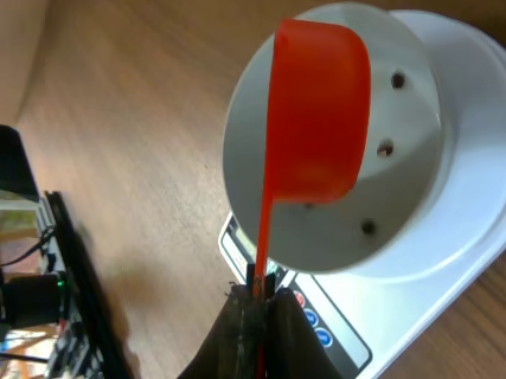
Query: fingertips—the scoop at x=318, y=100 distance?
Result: approx 5.3 centimeters
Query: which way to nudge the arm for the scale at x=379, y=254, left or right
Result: Right, that's it.
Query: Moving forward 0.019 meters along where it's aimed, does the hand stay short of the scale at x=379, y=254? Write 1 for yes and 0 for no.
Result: 1
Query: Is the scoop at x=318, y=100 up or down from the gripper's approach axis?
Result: It's up in the gripper's frame.
